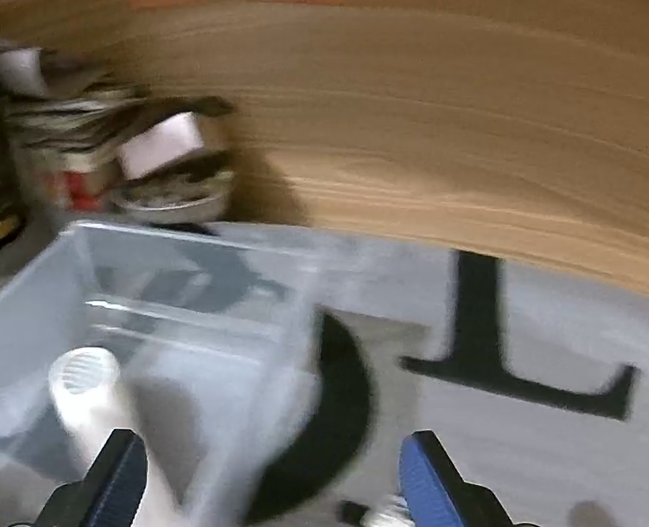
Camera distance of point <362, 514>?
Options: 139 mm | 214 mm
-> 214 mm
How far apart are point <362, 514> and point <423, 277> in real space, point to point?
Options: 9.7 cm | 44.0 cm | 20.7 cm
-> 20.7 cm
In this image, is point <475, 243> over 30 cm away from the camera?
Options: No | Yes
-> Yes
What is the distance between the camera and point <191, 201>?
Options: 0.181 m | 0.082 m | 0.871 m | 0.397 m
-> 0.397 m
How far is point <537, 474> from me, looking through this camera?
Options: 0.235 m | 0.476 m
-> 0.235 m
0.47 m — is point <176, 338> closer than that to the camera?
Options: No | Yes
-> Yes
